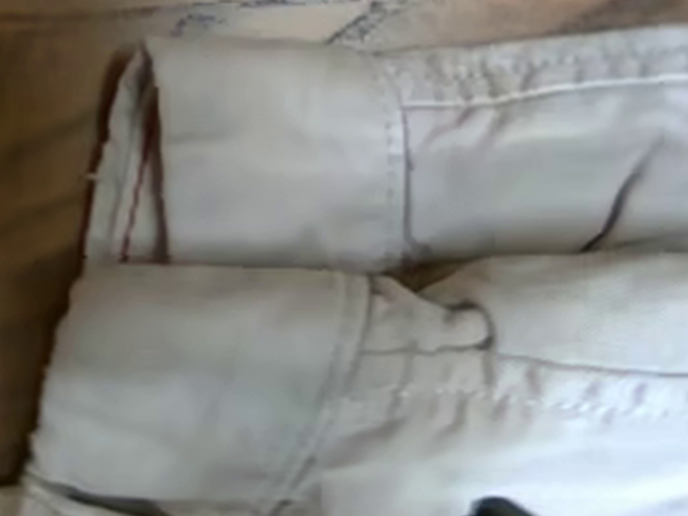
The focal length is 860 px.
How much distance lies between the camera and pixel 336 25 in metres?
0.154

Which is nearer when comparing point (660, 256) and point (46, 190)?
point (46, 190)

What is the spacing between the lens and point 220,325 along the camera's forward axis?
5.63 inches

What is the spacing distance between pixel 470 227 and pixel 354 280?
0.095 feet

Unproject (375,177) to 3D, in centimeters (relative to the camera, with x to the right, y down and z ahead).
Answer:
(0.5, -1.5, 15.9)

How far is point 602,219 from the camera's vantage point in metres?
0.173

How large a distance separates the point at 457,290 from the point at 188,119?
0.185 ft

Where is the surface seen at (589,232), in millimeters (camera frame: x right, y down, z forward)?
(44, -5, 173)

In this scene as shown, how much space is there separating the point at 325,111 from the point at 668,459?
87 mm

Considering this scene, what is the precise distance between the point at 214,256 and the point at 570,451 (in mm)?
71

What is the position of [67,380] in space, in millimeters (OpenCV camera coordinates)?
(-46, 21, 139)

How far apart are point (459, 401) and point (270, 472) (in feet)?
0.113

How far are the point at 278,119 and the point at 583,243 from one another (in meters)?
0.063

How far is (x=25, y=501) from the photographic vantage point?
0.468 ft

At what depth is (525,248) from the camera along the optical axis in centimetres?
17.1

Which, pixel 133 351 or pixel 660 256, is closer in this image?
pixel 133 351

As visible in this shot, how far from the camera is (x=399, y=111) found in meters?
0.159

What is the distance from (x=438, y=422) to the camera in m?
0.154

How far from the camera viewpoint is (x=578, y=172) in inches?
6.67

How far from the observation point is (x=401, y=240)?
16.3 cm
